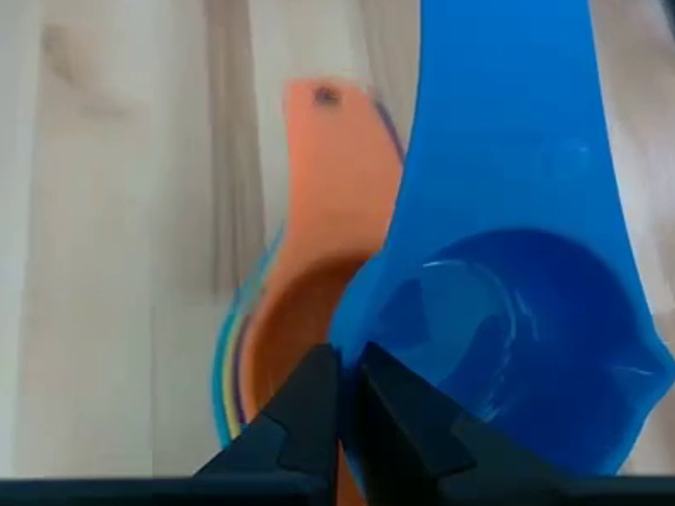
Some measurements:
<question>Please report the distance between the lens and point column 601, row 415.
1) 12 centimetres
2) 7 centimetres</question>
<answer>1</answer>
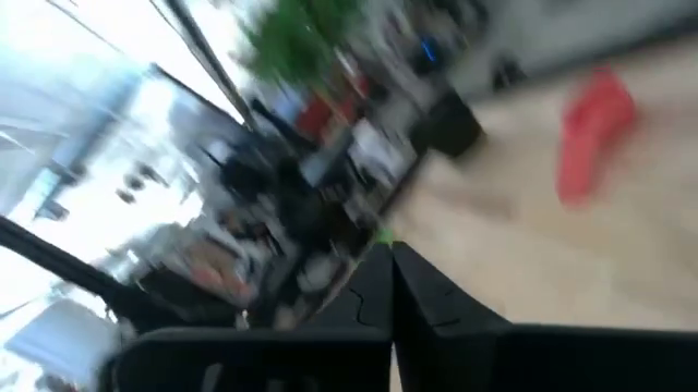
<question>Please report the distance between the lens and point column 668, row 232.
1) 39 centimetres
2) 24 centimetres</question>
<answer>2</answer>
